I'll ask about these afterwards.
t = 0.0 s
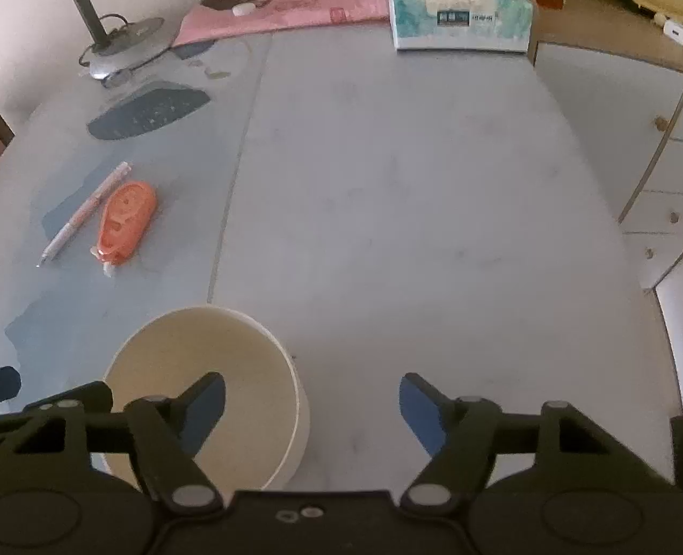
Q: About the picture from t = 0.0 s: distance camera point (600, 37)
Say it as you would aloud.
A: Thirty-eight centimetres
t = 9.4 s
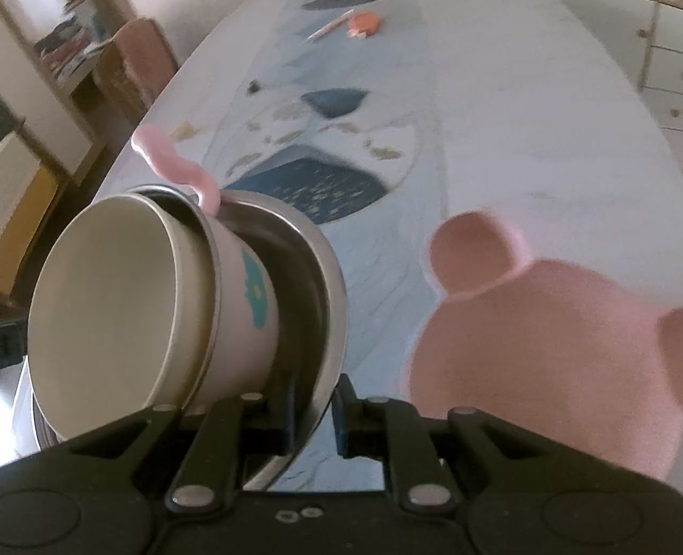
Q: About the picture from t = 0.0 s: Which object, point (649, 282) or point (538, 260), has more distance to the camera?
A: Point (649, 282)
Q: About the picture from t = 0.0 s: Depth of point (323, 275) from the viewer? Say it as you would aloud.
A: Twenty-seven centimetres
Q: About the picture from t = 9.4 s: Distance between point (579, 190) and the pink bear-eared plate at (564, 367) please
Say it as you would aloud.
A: Twenty centimetres
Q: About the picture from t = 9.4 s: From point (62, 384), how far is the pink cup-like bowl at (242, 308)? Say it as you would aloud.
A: Nine centimetres
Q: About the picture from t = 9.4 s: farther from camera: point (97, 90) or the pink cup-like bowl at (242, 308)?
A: Point (97, 90)
